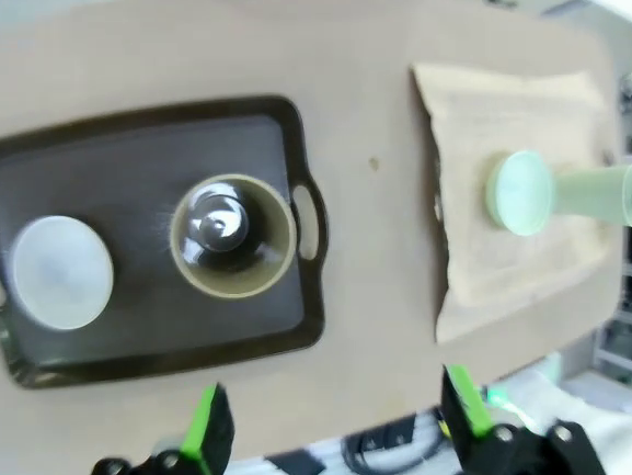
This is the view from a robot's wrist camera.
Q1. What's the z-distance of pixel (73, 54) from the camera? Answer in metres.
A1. 0.35m

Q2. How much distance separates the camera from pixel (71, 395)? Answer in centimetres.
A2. 39cm

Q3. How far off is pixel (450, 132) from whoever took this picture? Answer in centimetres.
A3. 52cm

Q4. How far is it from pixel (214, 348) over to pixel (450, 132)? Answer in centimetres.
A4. 42cm

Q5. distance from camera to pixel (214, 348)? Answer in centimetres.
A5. 45cm

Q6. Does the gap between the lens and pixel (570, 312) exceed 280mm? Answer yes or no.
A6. yes

